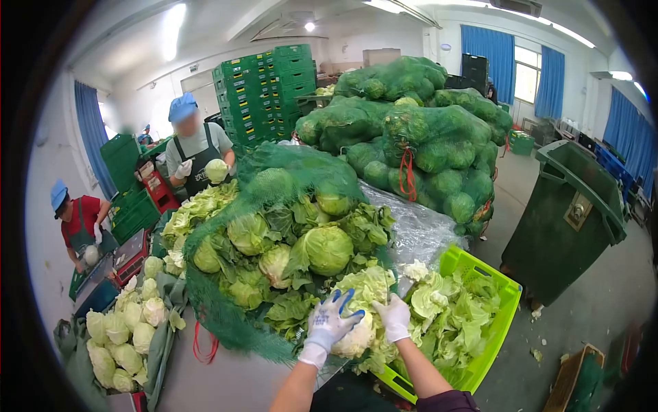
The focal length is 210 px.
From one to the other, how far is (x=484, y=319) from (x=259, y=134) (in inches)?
129.60

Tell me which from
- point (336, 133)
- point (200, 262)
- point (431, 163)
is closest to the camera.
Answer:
point (200, 262)

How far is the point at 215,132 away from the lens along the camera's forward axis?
1.118 metres

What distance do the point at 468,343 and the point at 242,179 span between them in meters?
1.303

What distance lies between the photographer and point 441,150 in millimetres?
790

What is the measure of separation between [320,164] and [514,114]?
6.198 metres

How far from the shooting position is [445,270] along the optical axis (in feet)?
2.838

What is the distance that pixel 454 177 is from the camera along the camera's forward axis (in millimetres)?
854

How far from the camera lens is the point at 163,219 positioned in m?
0.922

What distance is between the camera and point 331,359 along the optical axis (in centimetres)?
47.2

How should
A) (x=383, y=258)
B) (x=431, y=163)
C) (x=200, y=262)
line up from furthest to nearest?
(x=431, y=163)
(x=383, y=258)
(x=200, y=262)

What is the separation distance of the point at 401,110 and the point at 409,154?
186 mm

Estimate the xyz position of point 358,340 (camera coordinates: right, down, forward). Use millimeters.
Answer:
(25, 284, 425)

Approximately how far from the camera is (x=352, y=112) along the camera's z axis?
102.9 cm

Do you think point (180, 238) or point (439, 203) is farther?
point (439, 203)

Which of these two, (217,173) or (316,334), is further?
(217,173)

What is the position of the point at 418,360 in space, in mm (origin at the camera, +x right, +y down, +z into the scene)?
(150, 304, 352)

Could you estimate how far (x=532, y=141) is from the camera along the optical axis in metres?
2.747

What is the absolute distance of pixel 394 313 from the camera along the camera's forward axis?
45.1 centimetres

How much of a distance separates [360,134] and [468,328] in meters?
1.049

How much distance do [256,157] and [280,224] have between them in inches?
34.74

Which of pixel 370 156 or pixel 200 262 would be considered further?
pixel 370 156

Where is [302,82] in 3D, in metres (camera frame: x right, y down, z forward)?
(-0.622, -1.855, 2.442)
